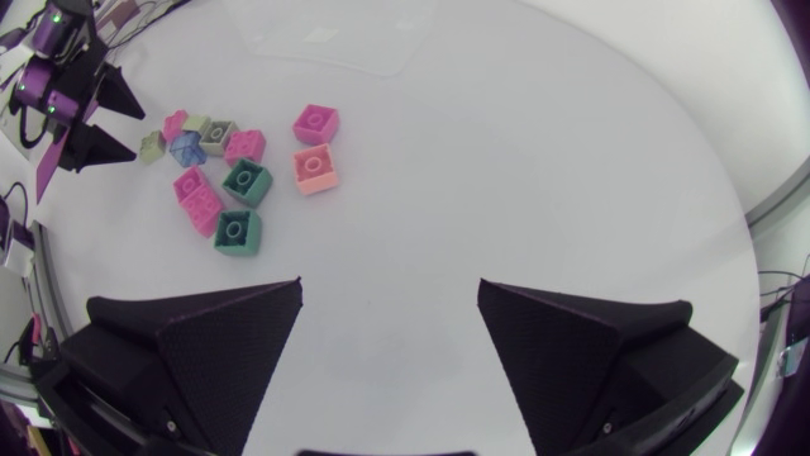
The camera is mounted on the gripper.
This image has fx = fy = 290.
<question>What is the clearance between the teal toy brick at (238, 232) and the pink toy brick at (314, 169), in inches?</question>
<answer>1.5 in.</answer>
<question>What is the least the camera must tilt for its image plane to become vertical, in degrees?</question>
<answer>67 degrees.</answer>
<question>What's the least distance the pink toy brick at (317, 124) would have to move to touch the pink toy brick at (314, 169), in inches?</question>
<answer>0.5 in.</answer>
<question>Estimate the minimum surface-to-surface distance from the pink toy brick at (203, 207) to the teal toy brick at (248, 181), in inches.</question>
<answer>0.4 in.</answer>
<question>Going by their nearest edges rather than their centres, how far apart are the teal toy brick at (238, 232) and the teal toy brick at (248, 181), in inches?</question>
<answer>0.4 in.</answer>
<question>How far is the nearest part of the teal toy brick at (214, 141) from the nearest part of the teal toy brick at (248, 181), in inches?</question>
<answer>1.2 in.</answer>
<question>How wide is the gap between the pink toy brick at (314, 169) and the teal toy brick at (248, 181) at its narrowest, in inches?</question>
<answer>0.9 in.</answer>
